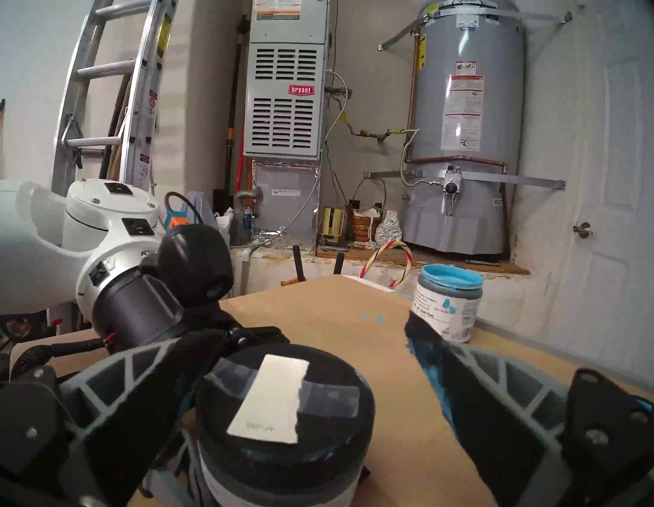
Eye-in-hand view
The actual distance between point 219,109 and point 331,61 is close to 0.7 m.
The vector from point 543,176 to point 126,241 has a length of 1.8 m.
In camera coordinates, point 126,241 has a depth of 0.2 m.
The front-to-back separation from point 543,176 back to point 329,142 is 0.6 m.
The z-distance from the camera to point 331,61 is 1.5 m.
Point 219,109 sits 1.6 m from the camera.
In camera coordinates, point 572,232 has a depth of 1.2 m.
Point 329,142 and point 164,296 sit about 1.9 m from each other.
